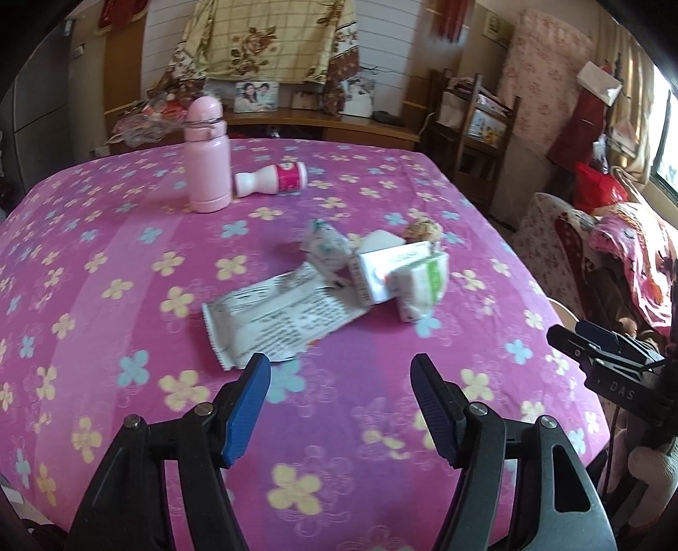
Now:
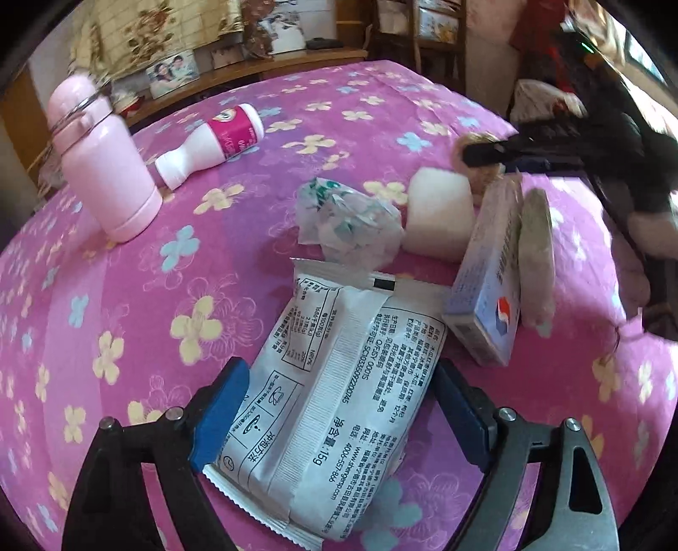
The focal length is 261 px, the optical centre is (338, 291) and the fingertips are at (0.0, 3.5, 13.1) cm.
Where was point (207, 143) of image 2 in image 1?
[270, 178]
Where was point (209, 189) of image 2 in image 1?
[262, 206]
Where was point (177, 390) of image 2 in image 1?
[209, 288]
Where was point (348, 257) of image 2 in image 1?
[322, 261]
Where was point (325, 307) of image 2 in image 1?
[306, 276]
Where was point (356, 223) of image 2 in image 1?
[330, 246]
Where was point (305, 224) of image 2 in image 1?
[305, 241]
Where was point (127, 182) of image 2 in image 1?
[219, 180]
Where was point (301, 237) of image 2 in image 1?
[302, 246]
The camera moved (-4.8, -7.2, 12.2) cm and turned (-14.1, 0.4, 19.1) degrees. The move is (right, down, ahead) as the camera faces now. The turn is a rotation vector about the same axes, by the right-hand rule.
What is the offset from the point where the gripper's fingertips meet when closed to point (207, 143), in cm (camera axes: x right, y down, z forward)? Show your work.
Match in image 1: (270, 178)
Lens distortion: too large to triangulate
Estimated depth ≈ 19.1 cm
Right of the camera ≈ -12.2 cm
Down from the camera ≈ -13.8 cm
Offset = (right, down, depth) − fingertips = (-12.2, -13.8, 19.1) − (0.0, 3.5, 13.1) = (-12.2, -17.3, 6.0) cm
Would the fingertips close on that exact spot? no
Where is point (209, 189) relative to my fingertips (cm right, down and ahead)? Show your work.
Match in image 1: (262, 206)
Lens distortion: too large to triangulate
Estimated depth ≈ 20.3 cm
Right of the camera ≈ -11.7 cm
Down from the camera ≈ -9.2 cm
Offset = (right, down, depth) − fingertips = (-11.7, -9.2, 20.3) − (0.0, 3.5, 13.1) = (-11.7, -12.7, 7.2) cm
Would the fingertips close on that exact spot? no
